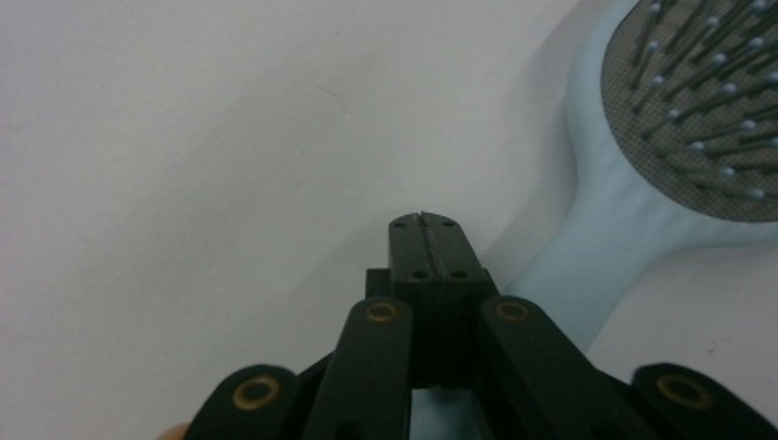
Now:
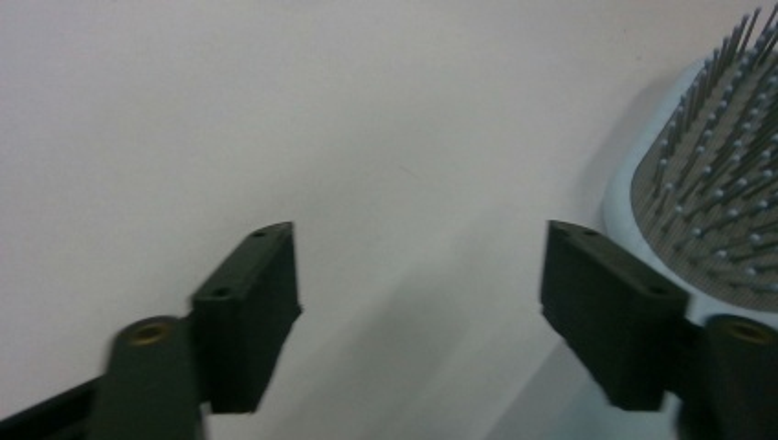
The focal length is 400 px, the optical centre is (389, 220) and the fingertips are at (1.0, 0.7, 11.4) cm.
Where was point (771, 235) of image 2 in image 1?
[769, 123]
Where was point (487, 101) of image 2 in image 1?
out of view
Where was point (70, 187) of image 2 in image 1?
out of view
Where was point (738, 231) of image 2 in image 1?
[728, 117]
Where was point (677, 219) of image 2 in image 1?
[655, 96]
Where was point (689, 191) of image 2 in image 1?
[681, 57]
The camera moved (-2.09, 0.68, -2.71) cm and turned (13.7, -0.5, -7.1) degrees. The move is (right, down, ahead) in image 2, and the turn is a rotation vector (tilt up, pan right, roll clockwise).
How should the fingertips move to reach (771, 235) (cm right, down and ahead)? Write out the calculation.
Match in image 1: (769, 123)
Lens distortion: small
Without the rotation = (769, 123) rotated by (-13.7, 0.5, 7.1) degrees = (773, 267)
Parallax in y = 267 - 235 = 32 px
Pixels from centre = 267 - 220 = 47 px
Depth = (focal length × move down - pixels from centre × move ahead) / parallax = (400 × 0.68 - 47 × (-2.71)) / 32 = (272 - (-127.37)) / 32 = 399.37 / 32 = 12.5 cm
Right of the camera ≈ 12.1 cm
Down from the camera ≈ 0.5 cm
Offset = (right, down, depth) - fingertips = (12.1, 0.5, 12.5) - (1.0, 0.7, 11.4) = (11.1, -0.2, 1.1) cm
Between the fingers? no
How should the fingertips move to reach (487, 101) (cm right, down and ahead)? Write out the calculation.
Match in image 1: out of view, so can't triangulate
Depth by eye ≈ 17.8 cm
Right of the camera = (x - centre x) × depth / focal length = (487 - 389) × 17.8 / 400 = 4.4 cm
Down from the camera = (y - centre y) × depth / focal length = (101 - 220) × 17.8 / 400 = -5.3 cm
Offset = (right, down, depth) - fingertips = (4.4, -5.3, 17.8) - (1.0, 0.7, 11.4) = (3.4, -6.0, 6.4) cm
Between the fingers? no
